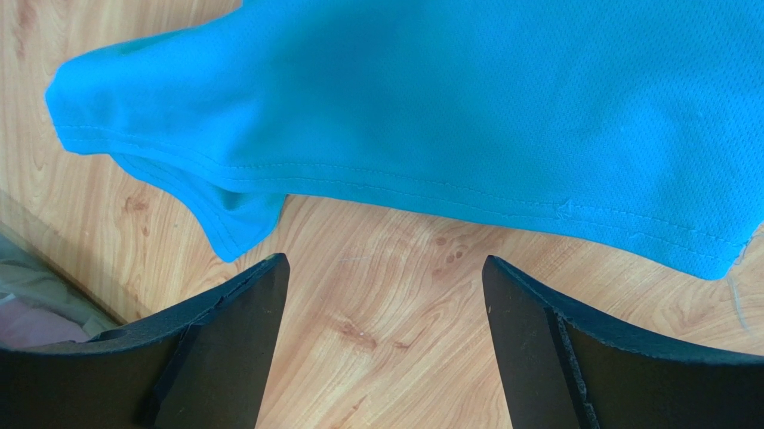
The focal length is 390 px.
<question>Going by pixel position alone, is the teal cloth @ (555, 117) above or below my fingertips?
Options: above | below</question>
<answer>above</answer>
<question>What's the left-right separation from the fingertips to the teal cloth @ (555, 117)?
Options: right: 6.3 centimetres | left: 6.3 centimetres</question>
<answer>right: 6.3 centimetres</answer>
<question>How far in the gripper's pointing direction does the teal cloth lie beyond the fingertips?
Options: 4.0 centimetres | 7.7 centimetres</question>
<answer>4.0 centimetres</answer>
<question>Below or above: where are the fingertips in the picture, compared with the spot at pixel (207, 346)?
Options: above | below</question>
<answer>above</answer>
